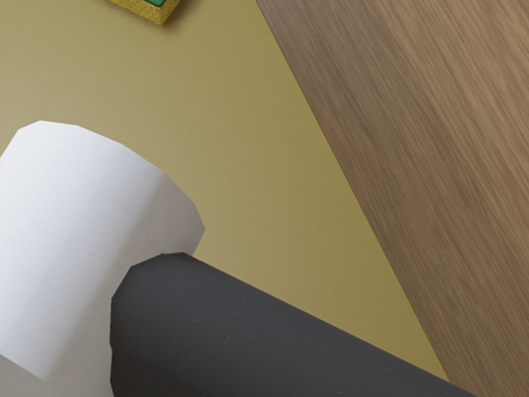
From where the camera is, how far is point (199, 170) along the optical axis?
139.0 cm

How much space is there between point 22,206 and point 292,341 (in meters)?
0.130

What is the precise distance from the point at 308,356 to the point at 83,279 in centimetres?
10.2

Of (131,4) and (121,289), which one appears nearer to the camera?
(121,289)

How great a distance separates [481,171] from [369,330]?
1.018 feet

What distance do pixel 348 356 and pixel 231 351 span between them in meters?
0.052

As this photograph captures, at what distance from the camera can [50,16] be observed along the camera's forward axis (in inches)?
58.02

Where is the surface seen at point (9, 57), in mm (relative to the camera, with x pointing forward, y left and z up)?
(1449, 258, 142)

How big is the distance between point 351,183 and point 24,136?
4.707ft

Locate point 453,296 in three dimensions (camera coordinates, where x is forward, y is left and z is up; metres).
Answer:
(1.794, -0.236, -0.123)

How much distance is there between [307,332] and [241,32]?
34.36 inches

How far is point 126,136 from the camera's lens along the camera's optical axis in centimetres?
140.7

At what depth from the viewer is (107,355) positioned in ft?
2.007

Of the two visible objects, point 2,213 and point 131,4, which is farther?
point 131,4

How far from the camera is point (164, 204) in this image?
636 mm

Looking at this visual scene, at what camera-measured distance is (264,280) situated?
1336 mm

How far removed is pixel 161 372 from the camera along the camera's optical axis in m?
0.612

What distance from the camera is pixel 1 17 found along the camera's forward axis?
1.472m

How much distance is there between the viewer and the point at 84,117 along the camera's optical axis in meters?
1.417

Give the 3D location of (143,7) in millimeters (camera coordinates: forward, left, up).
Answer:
(1457, 123, 194)
